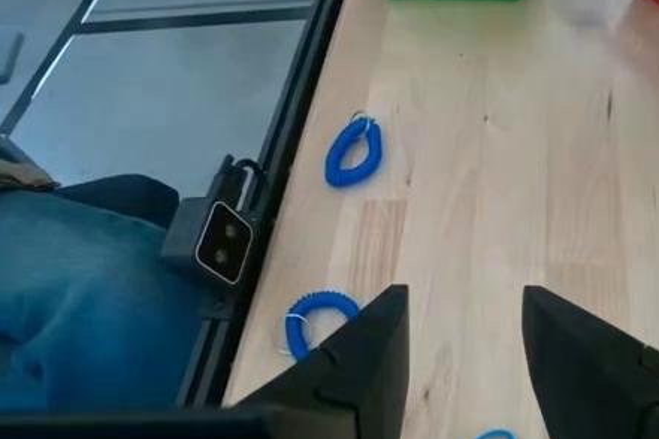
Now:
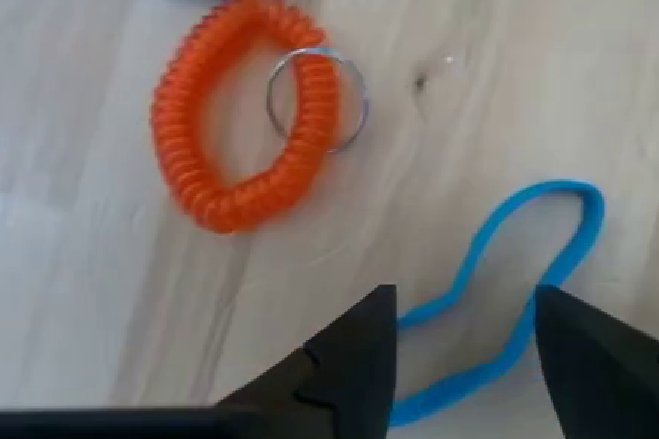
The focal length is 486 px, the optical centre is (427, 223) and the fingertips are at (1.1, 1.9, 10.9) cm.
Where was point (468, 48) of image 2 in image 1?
[445, 374]
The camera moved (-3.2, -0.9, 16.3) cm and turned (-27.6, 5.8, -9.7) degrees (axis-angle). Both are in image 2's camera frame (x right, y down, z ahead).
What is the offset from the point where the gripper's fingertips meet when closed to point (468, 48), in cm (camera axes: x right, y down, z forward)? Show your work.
In image 1: (445, 374)
Lens distortion: small
With the camera's turn undone = (445, 374) rotated by (27.6, -5.8, 9.7) degrees = (390, 132)
Disparity in y = 132 - 48 = 84 px
Pixels from centre = 132 - 223 = -91 px
Depth = (focal length * move down - pixels from centre * move ahead) / disparity = (486 * (-0.9) - (-91) * 16.3) / 84 = (-437.4 - (-1483.3)) / 84 = 1045.9 / 84 = 12.5 cm
Right of the camera = (x - centre x) * depth / focal length = (468 - 427) * 12.5 / 486 = 1.1 cm
Down from the camera = (y - centre y) * depth / focal length = (48 - 223) * 12.5 / 486 = -4.5 cm
From the fingertips = (right, down, depth) - fingertips = (1.1, -4.5, 12.5) - (1.1, 1.9, 10.9) = (0.0, -6.4, 1.6) cm
Between the fingers? no
